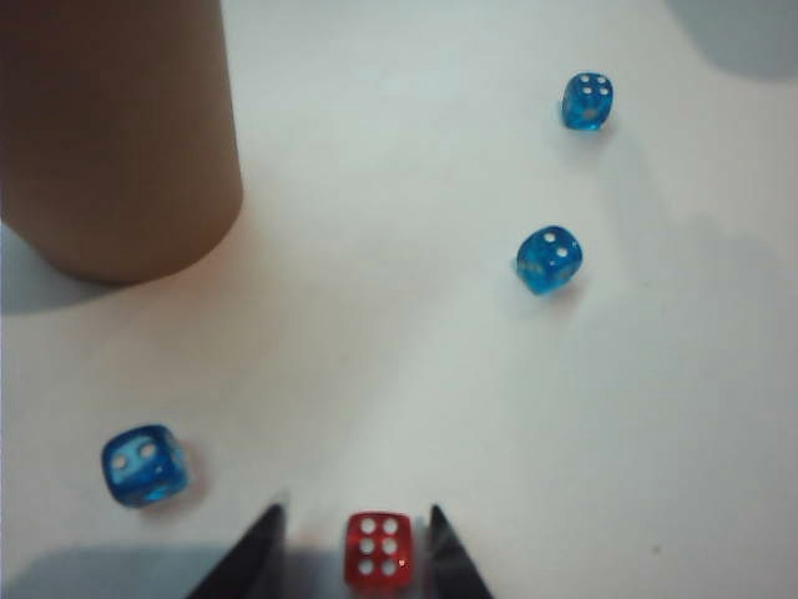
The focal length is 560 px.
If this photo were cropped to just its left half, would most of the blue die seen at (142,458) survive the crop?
yes
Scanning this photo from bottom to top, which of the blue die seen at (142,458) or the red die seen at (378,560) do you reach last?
the blue die
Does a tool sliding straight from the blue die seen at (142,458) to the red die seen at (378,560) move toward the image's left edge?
no
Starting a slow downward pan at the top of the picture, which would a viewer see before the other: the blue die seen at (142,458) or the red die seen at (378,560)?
the blue die
